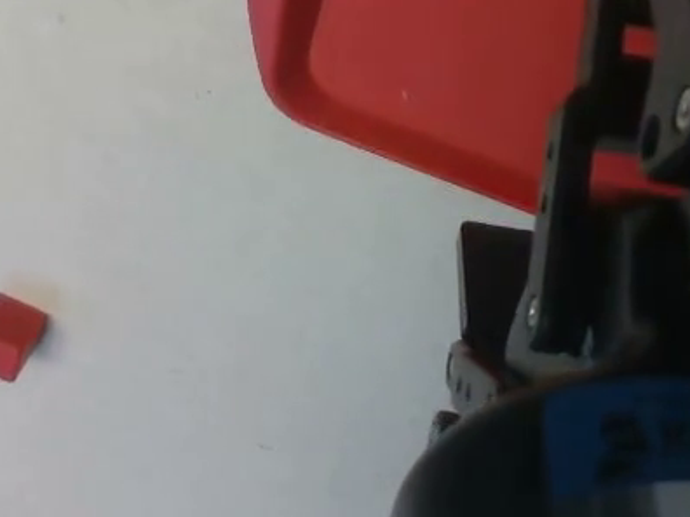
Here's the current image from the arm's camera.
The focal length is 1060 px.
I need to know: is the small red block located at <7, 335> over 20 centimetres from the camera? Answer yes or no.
yes

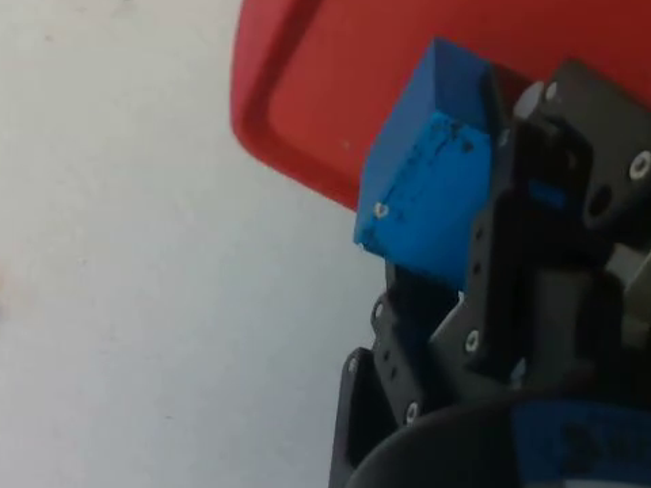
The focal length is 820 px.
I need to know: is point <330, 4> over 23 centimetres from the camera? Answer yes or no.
yes

